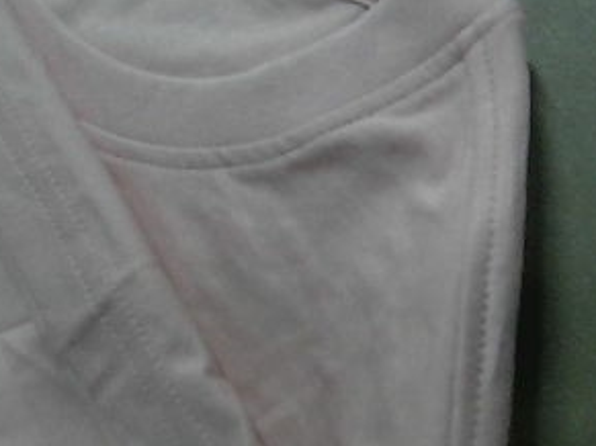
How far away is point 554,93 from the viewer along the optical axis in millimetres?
187

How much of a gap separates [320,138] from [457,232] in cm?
3.7

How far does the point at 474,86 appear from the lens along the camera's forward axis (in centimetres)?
19.2

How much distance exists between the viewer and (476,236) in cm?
17.9

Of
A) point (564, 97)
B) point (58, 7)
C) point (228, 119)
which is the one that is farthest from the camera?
point (58, 7)

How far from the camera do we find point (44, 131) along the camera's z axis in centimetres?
22.2

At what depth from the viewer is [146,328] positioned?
7.89 inches

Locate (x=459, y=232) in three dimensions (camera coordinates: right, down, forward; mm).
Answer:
(32, 2, 184)

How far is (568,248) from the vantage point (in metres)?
0.179

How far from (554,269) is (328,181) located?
50 mm

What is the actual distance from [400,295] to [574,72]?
0.056 meters

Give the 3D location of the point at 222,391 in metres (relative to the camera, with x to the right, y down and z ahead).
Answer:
(-0.015, 0.035, 0.193)

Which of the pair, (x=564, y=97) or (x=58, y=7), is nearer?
(x=564, y=97)

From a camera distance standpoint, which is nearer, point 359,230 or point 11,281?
point 359,230

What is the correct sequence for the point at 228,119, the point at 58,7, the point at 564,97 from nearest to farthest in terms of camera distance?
1. the point at 564,97
2. the point at 228,119
3. the point at 58,7

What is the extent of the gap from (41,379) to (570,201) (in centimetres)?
12.0

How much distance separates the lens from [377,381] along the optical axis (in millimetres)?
186

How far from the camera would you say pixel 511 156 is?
0.600 ft

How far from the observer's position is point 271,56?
0.686 ft

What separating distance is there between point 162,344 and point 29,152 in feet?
0.191

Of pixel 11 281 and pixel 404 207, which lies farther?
pixel 11 281

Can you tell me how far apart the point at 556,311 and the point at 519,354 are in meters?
0.011

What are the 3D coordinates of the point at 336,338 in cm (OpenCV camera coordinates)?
(0.8, 2.3, 19.1)
